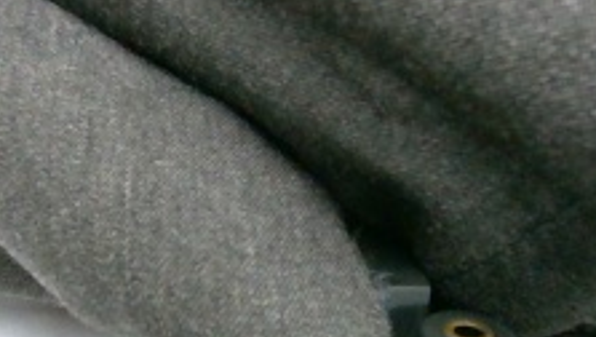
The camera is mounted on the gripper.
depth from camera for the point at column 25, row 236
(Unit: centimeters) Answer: Roughly 6.9 centimeters.
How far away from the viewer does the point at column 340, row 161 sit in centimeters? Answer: That's 7.9 centimeters.
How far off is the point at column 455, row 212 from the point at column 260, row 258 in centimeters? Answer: Roughly 2.7 centimeters.
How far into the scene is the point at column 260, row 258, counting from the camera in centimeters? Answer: The point at column 260, row 258 sits about 6.9 centimeters away.
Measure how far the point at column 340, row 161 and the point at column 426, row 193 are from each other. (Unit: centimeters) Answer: Looks like 1.2 centimeters.
